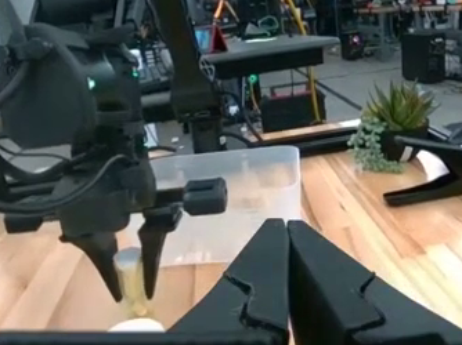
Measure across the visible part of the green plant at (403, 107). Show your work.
True size ≈ 8.7 cm
Endpoints: (375, 93), (428, 120)
Size in the image = √((428 − 375)² + (120 − 93)²) = 59 px
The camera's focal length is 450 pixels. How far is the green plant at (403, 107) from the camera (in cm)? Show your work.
Distance = focal length × true size / size in the image = 450 × 8.7 / 59 = 66.4 cm
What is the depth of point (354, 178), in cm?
64.1
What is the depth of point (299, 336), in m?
0.087
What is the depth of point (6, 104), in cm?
28.0
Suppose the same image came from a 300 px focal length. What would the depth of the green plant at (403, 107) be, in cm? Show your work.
Distance = focal length × true size / size in the image = 300 × 8.7 / 59 = 44.2 cm
